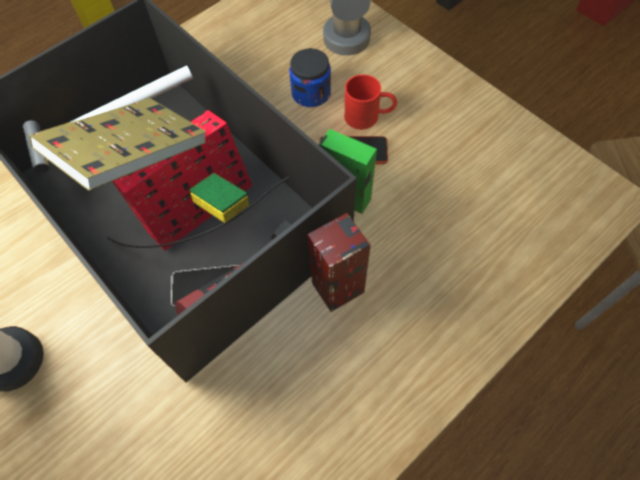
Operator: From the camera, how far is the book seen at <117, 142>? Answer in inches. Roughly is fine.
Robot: The book seen at <117, 142> sits 35 in from the camera.
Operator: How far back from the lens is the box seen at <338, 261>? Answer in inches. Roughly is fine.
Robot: The photo places the box seen at <338, 261> at a depth of 32 in.
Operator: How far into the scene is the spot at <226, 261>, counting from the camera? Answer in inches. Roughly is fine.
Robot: The camera is separated from the spot at <226, 261> by 41 in.
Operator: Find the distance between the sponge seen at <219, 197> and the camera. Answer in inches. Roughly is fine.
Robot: The camera sees the sponge seen at <219, 197> at a depth of 36 in.
